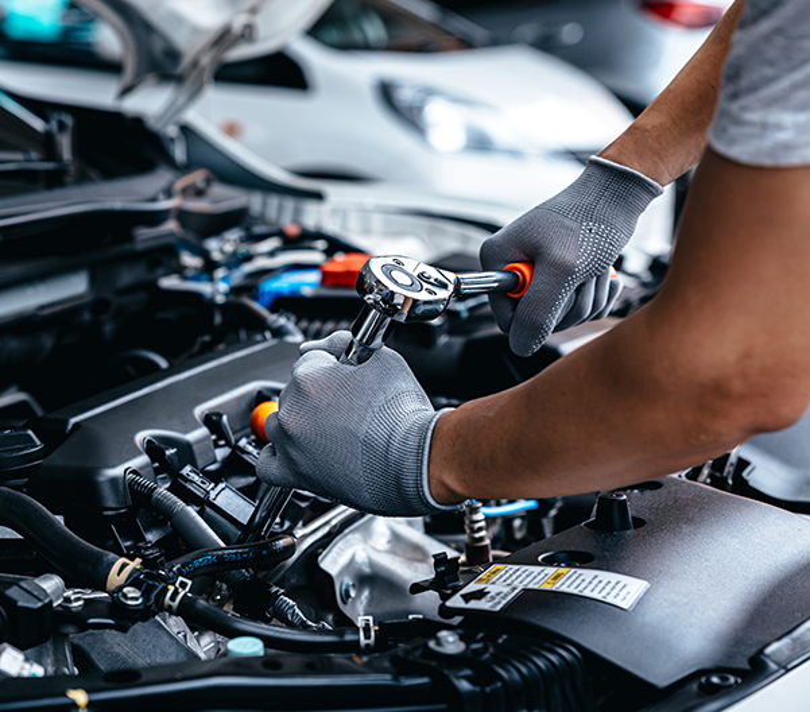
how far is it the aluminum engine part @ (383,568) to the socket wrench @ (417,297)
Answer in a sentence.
A string stretched from the aluminum engine part @ (383,568) to the socket wrench @ (417,297) would measure 355 mm.
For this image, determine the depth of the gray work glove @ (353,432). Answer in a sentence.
The estimated depth of the gray work glove @ (353,432) from the camera is 1064 mm.
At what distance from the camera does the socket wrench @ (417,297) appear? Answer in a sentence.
The socket wrench @ (417,297) has a depth from the camera of 1060 mm.
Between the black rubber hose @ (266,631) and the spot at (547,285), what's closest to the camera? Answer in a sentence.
Measured from the camera, the closer of the black rubber hose @ (266,631) and the spot at (547,285) is the black rubber hose @ (266,631).
